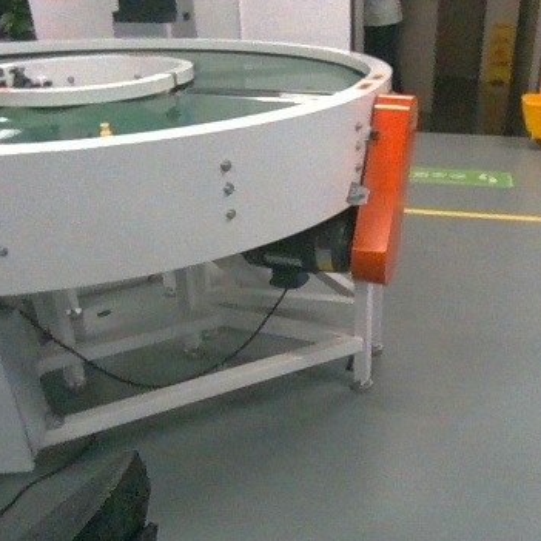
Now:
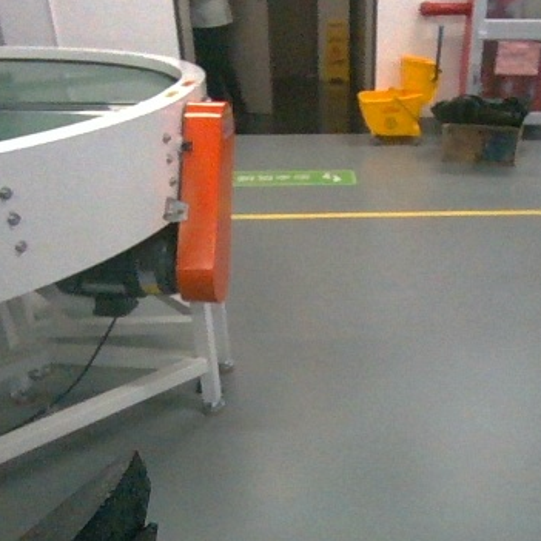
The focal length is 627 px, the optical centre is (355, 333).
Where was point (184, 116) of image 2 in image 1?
[374, 107]
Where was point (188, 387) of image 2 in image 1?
[341, 363]
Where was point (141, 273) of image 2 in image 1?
[318, 250]
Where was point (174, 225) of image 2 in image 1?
[354, 208]
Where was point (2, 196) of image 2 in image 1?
[223, 168]
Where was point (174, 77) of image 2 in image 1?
[360, 71]
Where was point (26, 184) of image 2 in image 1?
[243, 159]
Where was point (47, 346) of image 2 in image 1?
[220, 310]
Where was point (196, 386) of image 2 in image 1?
[348, 363]
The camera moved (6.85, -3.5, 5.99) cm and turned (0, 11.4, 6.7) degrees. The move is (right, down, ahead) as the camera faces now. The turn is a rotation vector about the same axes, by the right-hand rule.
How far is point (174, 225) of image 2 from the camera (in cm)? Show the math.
In image 1: (354, 208)
Lens distortion: small
Corrected for the turn = (354, 208) rotated by (0, -11.4, -6.7) degrees = (213, 214)
Disparity in x = 213 - 174 = 39 px
Pixels from centre = 213 - 355 = -142 px
Depth = (focal length · move right - pixels from centre · move ahead) / disparity = (627 · 6.85 - (-142) · 5.99) / 39 = (4294.95 - (-850.58)) / 39 = 5145.53 / 39 = 131.9 cm
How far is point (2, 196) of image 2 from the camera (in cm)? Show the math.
In image 1: (223, 168)
Lens distortion: small
Corrected for the turn = (223, 168) rotated by (0, -11.4, -6.7) degrees = (65, 182)
Disparity in x = 65 - 2 = 63 px
Pixels from centre = 65 - 355 = -290 px
Depth = (focal length · move right - pixels from centre · move ahead) / disparity = (627 · 6.85 - (-290) · 5.99) / 63 = (4294.95 - (-1737.1)) / 63 = 6032.05 / 63 = 95.7 cm
